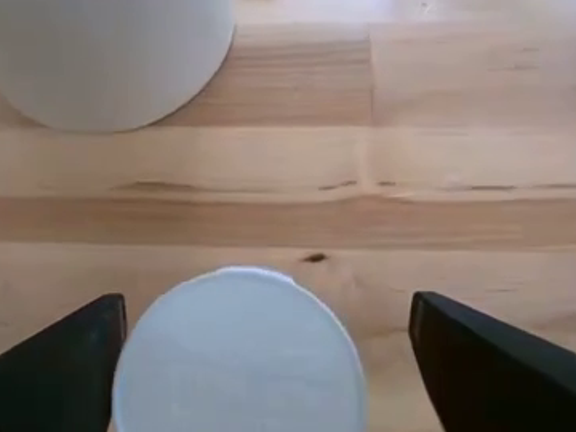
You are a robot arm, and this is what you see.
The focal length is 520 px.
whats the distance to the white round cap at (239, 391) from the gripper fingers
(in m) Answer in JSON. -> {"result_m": 0.018}
